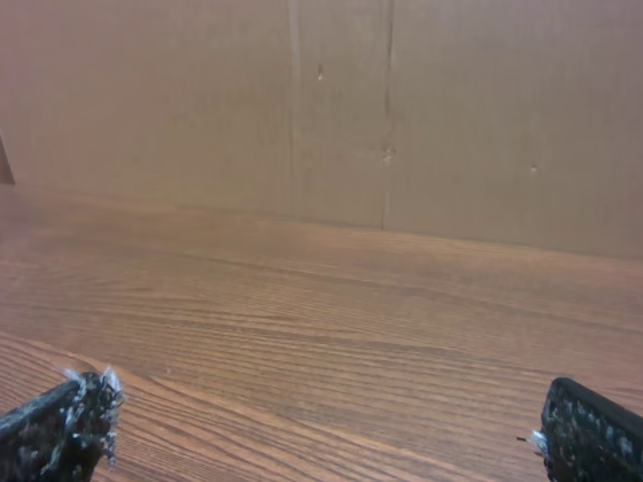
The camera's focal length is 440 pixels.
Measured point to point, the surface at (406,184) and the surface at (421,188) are 2 cm apart.
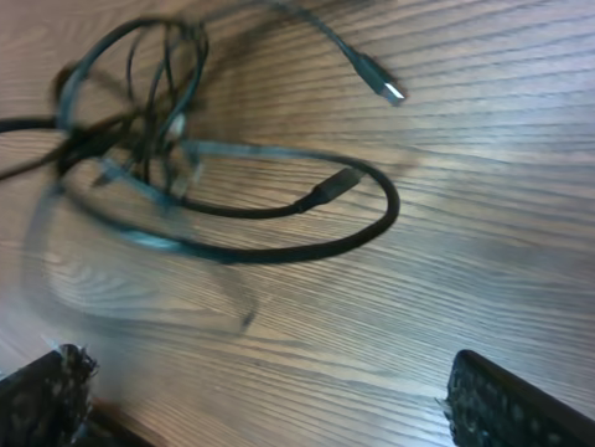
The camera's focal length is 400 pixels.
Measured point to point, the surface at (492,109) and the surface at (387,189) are 8 cm apart.
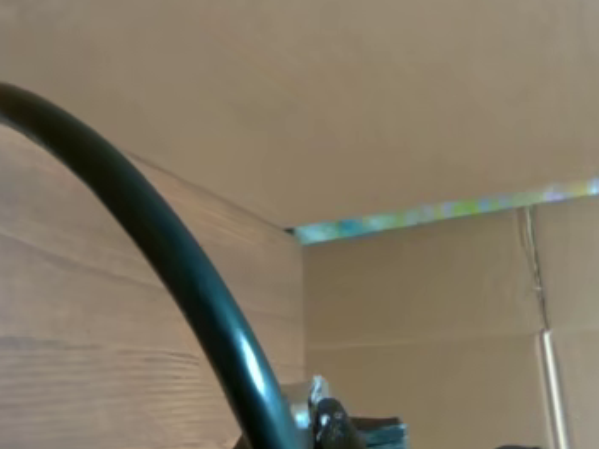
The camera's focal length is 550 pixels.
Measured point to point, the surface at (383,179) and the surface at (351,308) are 31 cm apart.
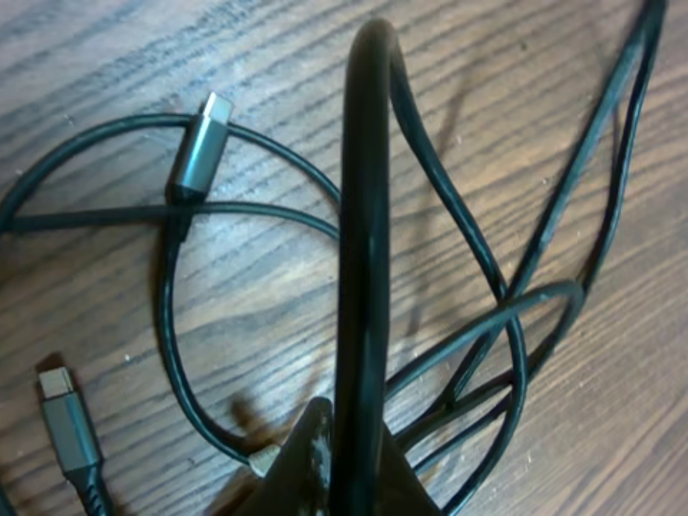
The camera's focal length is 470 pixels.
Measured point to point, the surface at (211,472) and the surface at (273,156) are 11 cm apart.
